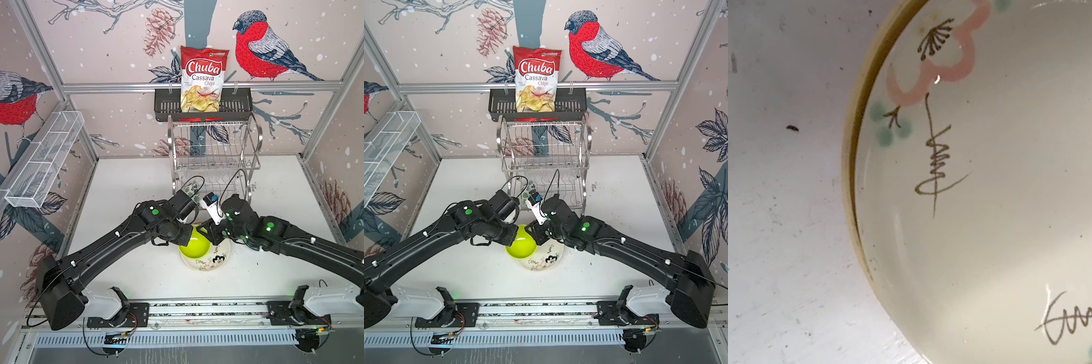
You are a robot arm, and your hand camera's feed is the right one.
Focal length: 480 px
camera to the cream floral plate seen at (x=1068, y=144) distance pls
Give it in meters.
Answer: 0.22 meters
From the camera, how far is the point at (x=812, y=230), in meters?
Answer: 0.25 meters
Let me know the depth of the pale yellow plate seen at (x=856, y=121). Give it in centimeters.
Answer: 21 centimeters
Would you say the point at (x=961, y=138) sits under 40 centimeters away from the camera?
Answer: yes
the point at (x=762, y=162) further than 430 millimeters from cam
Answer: no
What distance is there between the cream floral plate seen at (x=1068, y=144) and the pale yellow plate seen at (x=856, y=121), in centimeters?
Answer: 10 centimeters
